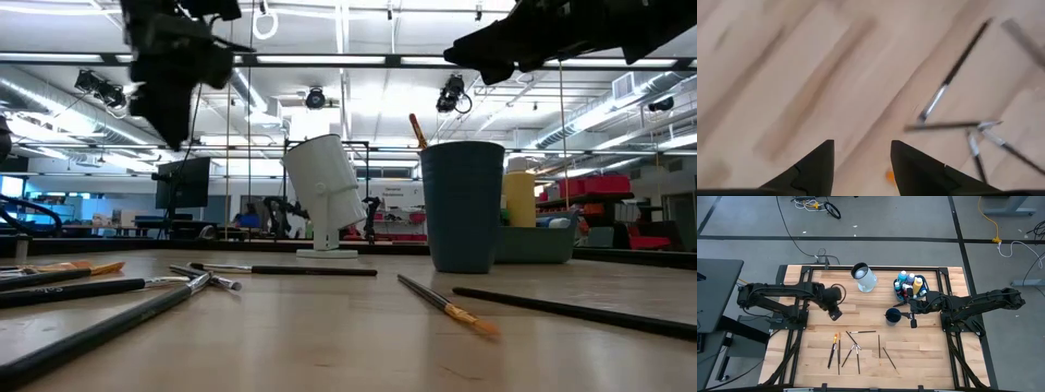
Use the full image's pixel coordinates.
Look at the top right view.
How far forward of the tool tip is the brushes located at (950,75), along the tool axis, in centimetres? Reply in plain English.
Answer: Looking down the gripper's axis, the fingertips are behind the brushes located at (950,75) by 16.5 centimetres.
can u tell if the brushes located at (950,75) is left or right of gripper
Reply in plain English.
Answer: Compared with the jaws, the brushes located at (950,75) is off to the right.
